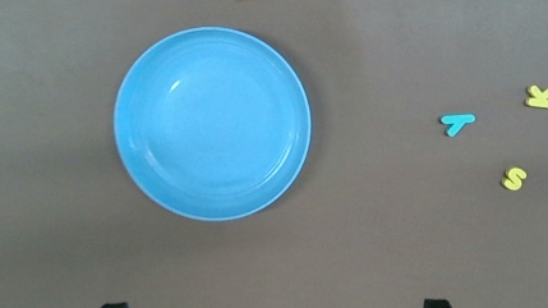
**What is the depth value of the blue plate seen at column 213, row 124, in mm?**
520 mm

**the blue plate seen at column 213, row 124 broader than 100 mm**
yes

